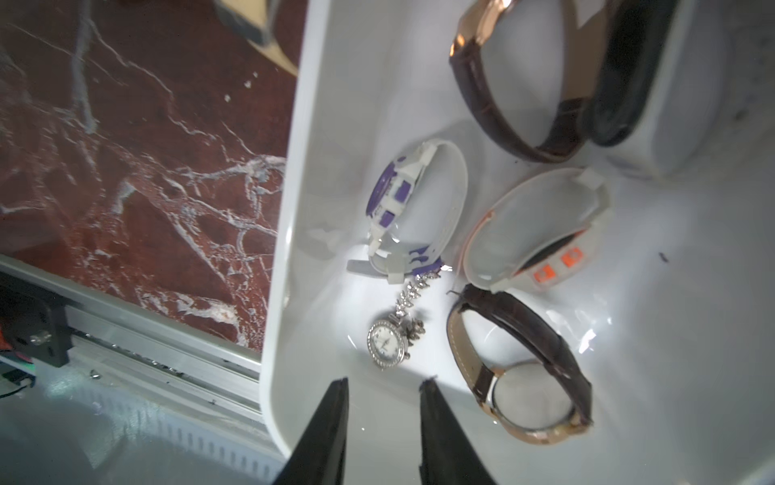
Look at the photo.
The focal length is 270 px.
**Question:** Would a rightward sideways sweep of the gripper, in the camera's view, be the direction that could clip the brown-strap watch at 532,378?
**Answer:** yes

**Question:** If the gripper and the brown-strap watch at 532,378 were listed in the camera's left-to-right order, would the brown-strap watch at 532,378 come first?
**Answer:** no

